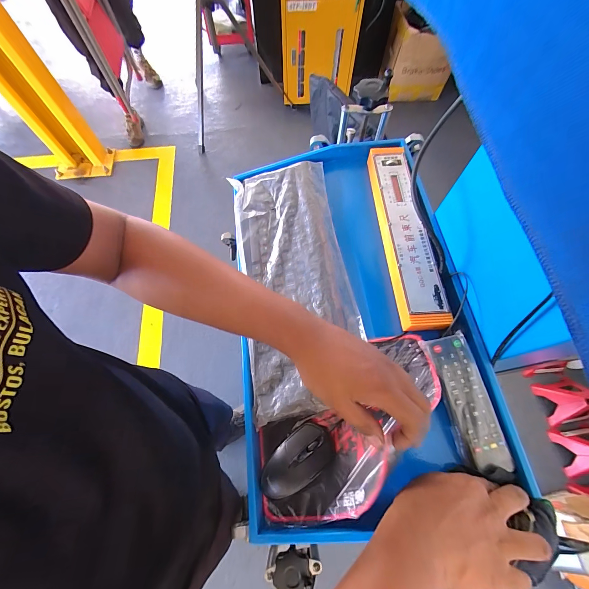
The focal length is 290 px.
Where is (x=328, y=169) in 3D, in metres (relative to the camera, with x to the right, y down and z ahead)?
(0.070, -0.258, 0.591)

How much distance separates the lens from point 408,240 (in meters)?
0.46

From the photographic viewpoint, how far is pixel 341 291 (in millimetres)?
446

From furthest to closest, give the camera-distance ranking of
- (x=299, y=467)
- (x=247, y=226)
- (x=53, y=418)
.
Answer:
1. (x=247, y=226)
2. (x=299, y=467)
3. (x=53, y=418)

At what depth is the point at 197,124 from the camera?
82.28 inches

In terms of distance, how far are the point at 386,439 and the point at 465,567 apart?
109mm

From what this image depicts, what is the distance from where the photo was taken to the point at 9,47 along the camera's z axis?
1.31m

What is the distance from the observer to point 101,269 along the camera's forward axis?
0.973 ft

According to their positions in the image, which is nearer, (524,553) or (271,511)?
(524,553)

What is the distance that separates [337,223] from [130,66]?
7.107 ft

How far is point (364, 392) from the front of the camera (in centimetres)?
25.7

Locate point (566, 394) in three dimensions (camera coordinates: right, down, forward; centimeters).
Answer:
(117.6, 43.3, 124.5)

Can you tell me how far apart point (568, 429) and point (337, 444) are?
1.48 m

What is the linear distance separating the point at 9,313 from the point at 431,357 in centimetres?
42.2

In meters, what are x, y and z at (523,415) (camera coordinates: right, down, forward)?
(1.069, 0.565, 1.345)

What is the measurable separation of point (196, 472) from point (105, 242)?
321mm

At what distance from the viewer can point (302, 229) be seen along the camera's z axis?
19.42 inches

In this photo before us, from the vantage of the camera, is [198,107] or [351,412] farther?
[198,107]

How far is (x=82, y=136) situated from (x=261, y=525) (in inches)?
84.70

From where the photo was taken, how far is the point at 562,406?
1.25 m

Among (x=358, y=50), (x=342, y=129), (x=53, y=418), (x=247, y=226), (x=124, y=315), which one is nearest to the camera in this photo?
(x=53, y=418)

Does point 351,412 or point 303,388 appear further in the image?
point 303,388

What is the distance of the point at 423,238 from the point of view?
45.5 centimetres
